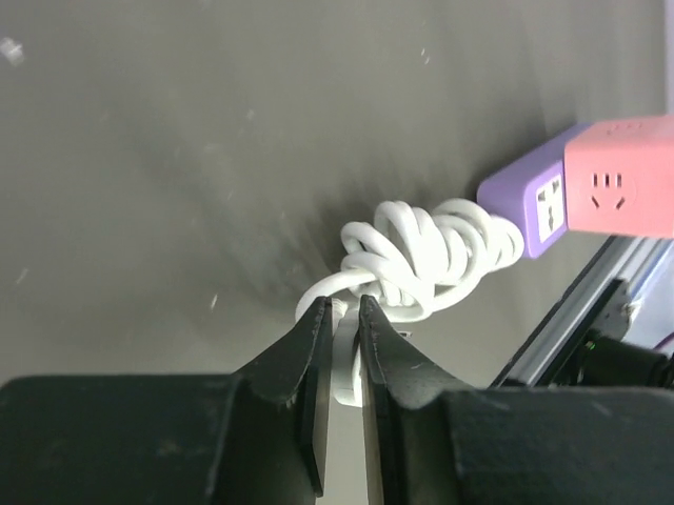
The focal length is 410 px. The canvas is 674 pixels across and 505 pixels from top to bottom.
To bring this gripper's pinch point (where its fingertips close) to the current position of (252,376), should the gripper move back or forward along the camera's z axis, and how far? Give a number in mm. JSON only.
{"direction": "back", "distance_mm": 71}

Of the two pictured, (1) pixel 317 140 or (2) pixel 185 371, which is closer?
(2) pixel 185 371

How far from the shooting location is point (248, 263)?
0.603ft

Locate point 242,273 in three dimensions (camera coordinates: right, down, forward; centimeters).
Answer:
(-4.4, 0.9, 18.3)

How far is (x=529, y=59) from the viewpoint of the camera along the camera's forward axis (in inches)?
11.25

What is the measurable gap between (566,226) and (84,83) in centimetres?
28.1

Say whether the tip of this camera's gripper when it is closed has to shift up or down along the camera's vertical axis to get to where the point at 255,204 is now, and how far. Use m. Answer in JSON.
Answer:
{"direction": "up", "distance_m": 0.041}

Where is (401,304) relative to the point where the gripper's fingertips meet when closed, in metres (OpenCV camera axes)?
(0.025, 0.003, 0.030)

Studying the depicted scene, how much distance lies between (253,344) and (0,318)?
0.094 m

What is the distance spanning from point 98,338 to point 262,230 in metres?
0.077

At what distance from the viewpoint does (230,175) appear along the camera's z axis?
17.3 cm

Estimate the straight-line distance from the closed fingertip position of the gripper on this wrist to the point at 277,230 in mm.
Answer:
59

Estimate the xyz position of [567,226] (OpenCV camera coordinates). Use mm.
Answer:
(154, -18, 280)

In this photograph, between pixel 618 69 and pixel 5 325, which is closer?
pixel 5 325

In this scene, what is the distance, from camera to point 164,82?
0.152m

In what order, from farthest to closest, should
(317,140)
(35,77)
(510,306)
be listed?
1. (510,306)
2. (317,140)
3. (35,77)

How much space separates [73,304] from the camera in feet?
0.479

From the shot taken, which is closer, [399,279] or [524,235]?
[399,279]

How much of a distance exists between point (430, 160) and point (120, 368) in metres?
0.190

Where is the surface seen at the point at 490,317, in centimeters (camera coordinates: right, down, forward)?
(11.0, 4.8, 30.6)

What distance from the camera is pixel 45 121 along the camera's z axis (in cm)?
13.3

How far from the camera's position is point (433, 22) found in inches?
8.94

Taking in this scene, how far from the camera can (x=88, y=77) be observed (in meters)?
0.138

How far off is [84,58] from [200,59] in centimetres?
4.0

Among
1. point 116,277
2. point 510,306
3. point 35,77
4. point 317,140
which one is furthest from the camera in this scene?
point 510,306

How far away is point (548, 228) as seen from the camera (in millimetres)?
262

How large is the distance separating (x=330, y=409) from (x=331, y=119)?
0.154 meters
